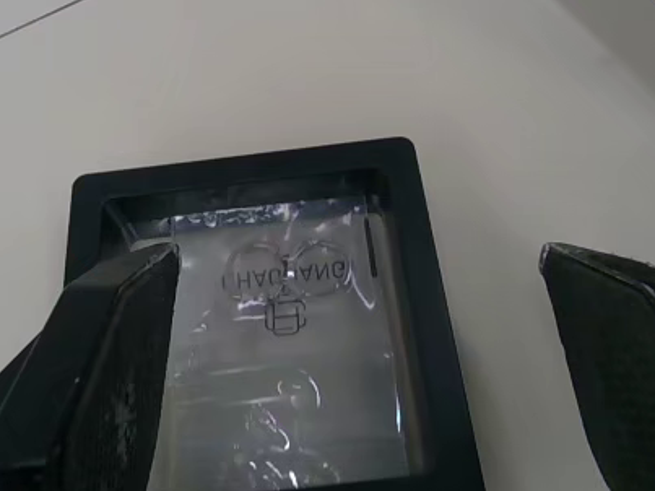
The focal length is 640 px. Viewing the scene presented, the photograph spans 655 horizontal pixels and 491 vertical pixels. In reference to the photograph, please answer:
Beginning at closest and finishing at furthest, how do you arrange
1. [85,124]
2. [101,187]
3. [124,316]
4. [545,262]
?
[124,316], [545,262], [101,187], [85,124]

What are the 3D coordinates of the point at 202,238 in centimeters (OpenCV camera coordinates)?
(-2.6, -0.2, 13.2)

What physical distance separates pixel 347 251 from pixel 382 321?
16 millimetres

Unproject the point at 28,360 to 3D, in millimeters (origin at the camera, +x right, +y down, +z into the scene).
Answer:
(-30, 11, 64)

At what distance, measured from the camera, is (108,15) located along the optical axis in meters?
0.180

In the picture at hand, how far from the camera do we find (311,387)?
12.0cm

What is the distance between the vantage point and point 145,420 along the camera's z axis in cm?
7.7

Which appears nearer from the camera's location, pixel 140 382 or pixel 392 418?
pixel 140 382

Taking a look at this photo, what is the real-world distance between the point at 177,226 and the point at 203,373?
1.23 inches

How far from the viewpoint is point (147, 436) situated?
0.078m

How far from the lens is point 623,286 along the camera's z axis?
7.7 cm

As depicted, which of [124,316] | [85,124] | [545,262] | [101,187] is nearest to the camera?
[124,316]

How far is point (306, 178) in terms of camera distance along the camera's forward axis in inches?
5.05

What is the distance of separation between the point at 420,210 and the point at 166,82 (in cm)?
8.4

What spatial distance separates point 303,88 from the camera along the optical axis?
0.531 ft

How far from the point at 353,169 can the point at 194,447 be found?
0.197ft

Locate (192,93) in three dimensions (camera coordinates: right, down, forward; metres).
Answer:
(-0.036, -0.040, 0.165)

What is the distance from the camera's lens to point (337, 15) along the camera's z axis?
17.2 centimetres

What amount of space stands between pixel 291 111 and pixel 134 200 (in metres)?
0.051

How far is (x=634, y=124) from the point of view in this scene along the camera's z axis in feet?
0.491

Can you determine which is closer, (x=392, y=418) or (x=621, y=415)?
(x=621, y=415)

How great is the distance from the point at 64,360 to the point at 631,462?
0.208 ft

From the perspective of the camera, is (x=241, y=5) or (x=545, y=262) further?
(x=241, y=5)
